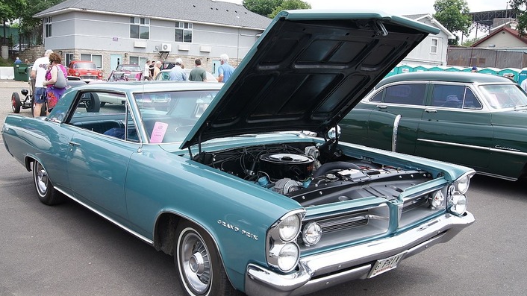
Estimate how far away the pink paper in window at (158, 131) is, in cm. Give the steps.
Edges: (162, 122), (154, 143)
Real size ≈ 18.4 cm
Size in pixels = √((162 − 154)² + (143 − 122)²) = 22 px
Focal length ≈ 480 px
Depth = focal length × real size / size in pixels = 480 × 18.4 / 22 = 401.5 cm
